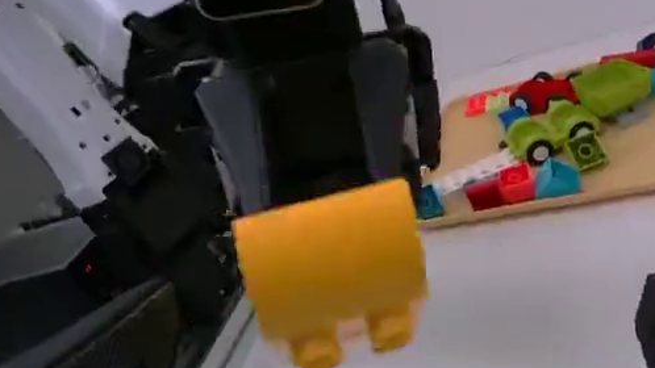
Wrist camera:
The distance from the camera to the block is 9 cm.
